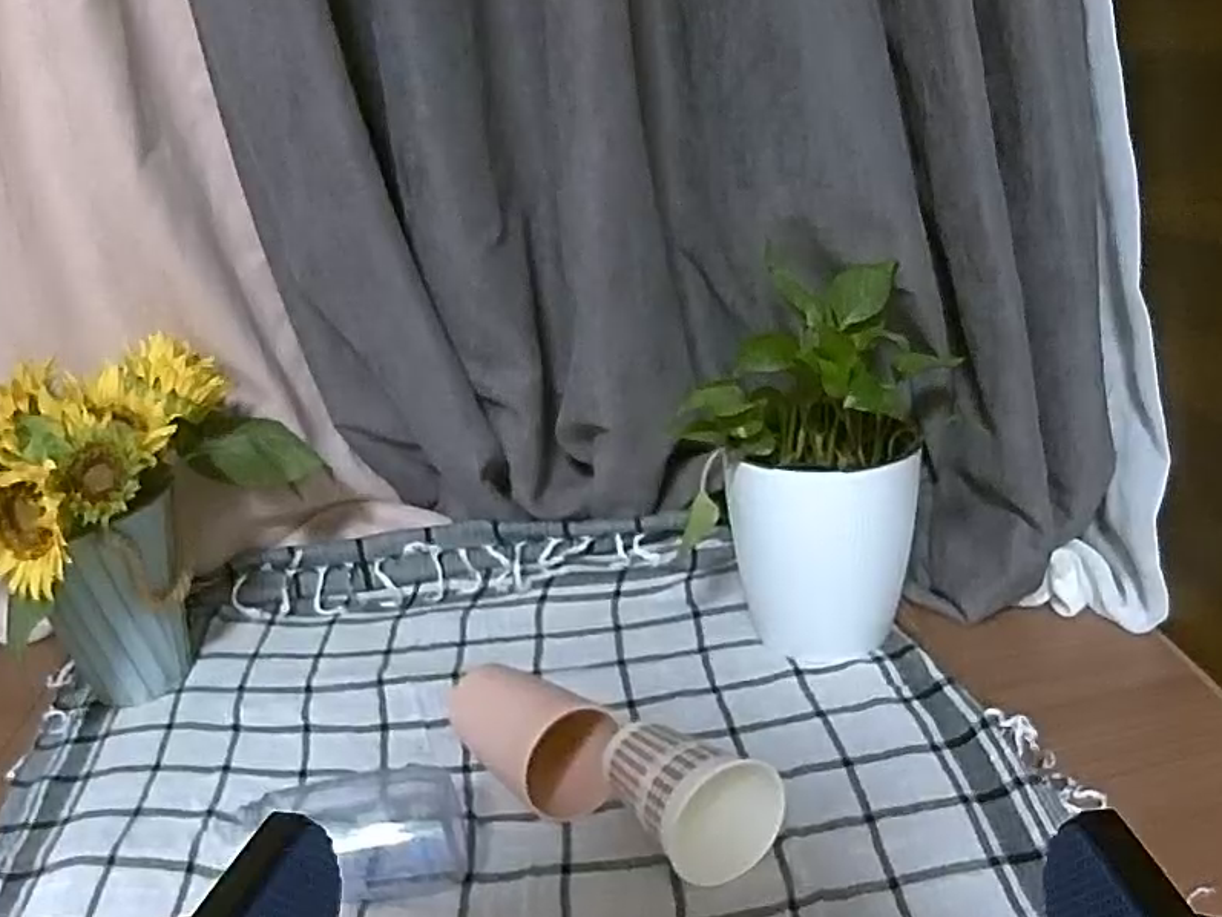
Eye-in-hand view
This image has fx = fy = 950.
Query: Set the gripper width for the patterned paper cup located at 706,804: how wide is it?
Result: 0.063 meters
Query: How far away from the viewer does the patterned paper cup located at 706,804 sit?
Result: 0.478 meters
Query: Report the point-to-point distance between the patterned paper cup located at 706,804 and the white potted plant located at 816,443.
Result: 0.269 meters
